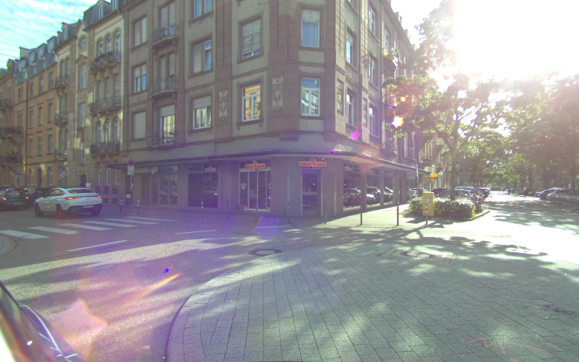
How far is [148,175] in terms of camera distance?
72.4 feet

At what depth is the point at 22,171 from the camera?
36.6 m

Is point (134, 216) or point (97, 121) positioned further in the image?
point (97, 121)

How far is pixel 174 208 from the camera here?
66.0ft

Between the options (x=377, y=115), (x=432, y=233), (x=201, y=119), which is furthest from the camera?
(x=377, y=115)

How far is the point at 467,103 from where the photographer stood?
14429mm

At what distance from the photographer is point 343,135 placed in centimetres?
1628

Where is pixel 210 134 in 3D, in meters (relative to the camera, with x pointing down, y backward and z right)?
(-2.74, -18.54, -4.59)

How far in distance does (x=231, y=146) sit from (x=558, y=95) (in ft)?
114

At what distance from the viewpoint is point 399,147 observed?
27.9 metres

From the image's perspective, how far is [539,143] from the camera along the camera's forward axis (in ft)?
114

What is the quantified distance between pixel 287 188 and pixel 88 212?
1051cm

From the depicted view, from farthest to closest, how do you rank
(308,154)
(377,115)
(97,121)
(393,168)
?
(97,121) → (393,168) → (377,115) → (308,154)

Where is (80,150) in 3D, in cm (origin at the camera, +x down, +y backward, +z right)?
(-279, -2885, -1959)

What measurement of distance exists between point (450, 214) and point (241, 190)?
456 inches

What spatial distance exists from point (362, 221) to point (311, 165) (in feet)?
13.1

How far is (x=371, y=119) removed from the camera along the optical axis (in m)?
22.4

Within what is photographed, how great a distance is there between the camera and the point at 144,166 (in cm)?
2233

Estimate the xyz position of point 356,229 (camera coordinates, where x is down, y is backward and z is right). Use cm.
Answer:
(179, -1131, 267)

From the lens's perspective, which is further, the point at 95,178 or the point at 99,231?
the point at 95,178

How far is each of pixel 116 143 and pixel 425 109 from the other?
22600 millimetres

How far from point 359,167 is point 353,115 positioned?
313cm
